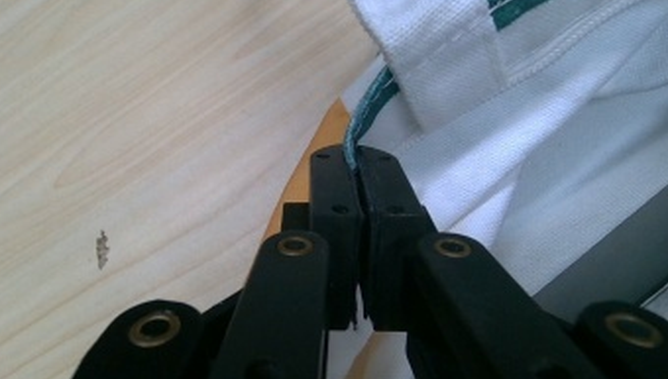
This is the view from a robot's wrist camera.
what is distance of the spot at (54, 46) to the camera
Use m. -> 0.206 m
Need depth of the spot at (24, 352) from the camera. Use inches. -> 7.0 in
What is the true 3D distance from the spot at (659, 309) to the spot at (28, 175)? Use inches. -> 10.2 in
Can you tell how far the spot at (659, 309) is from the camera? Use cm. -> 14.2 cm
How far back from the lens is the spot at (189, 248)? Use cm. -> 17.5 cm
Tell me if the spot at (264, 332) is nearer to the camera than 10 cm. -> yep
